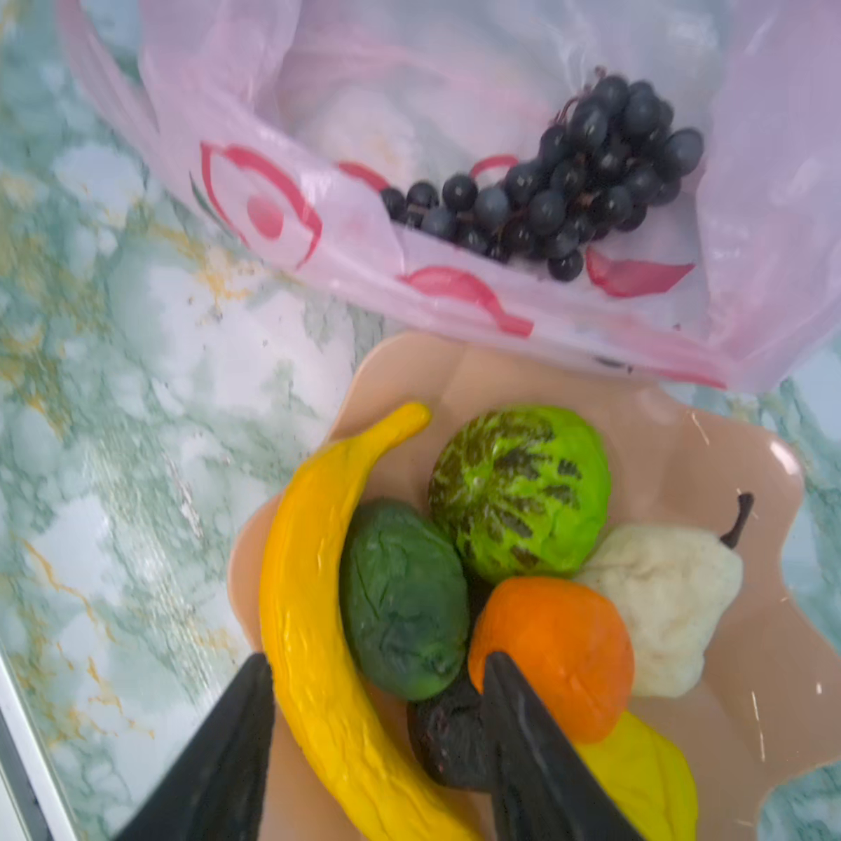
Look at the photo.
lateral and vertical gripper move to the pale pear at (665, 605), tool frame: 11.4 cm to the right, 5.6 cm down
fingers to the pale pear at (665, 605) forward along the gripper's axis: 7.0 cm
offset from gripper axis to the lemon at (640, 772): 10.0 cm to the right, 10.0 cm down
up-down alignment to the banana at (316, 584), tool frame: 4.2 cm down
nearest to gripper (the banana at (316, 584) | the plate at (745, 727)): The banana
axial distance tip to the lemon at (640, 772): 3.8 cm
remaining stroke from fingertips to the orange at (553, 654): 4.3 cm
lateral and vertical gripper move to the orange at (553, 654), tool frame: 6.1 cm to the right, 4.8 cm down
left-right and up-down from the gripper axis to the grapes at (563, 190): 10.1 cm to the right, 7.5 cm up
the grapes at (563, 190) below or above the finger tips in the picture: Above
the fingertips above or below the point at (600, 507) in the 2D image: Below
